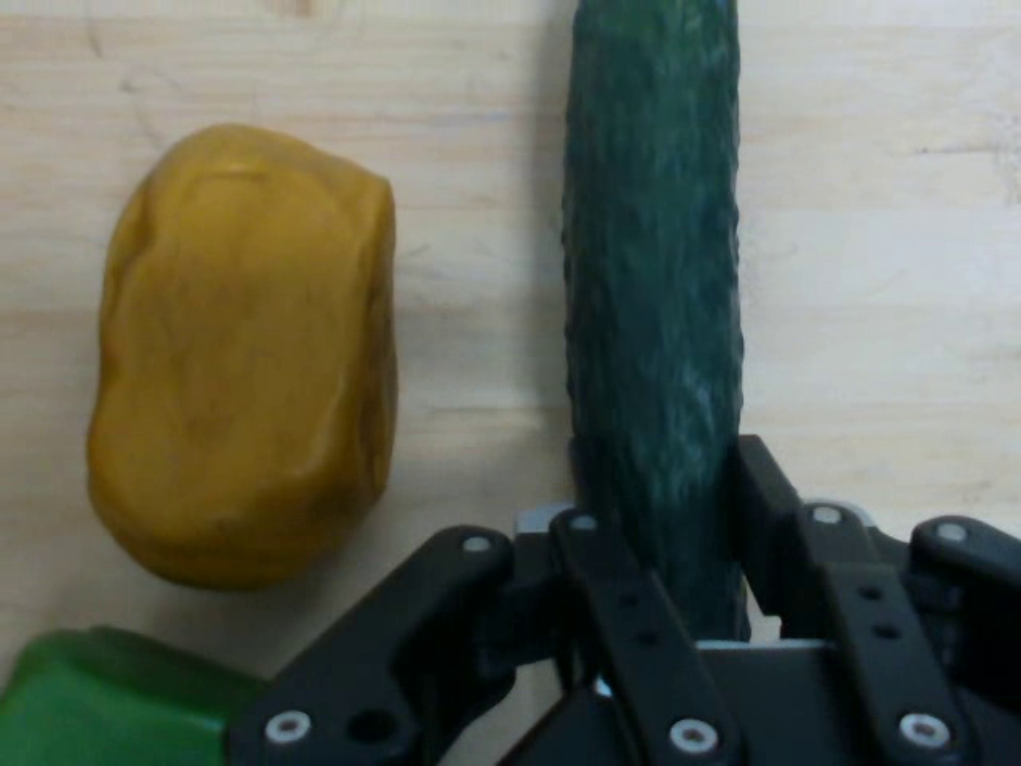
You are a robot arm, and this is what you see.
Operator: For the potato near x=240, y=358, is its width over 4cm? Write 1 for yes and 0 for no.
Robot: 1
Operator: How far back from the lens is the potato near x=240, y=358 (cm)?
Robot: Roughly 18cm.
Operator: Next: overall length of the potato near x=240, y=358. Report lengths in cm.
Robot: Roughly 9cm.
